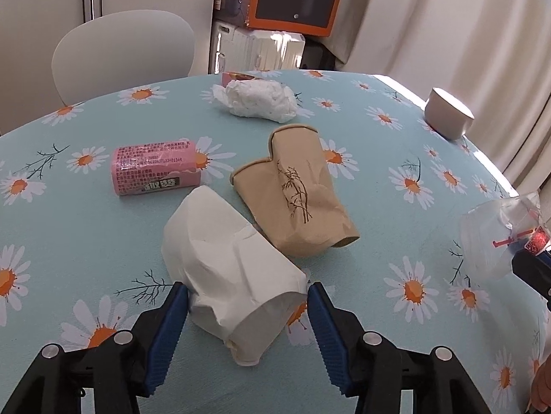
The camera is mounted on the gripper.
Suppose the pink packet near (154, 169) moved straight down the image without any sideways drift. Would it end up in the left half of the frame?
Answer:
Yes.
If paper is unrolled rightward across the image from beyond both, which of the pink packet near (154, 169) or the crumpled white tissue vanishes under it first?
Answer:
The pink packet.
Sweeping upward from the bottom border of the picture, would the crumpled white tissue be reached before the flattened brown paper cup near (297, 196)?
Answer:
No.
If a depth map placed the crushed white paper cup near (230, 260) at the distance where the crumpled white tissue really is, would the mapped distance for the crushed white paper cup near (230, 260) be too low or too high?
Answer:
Too high.
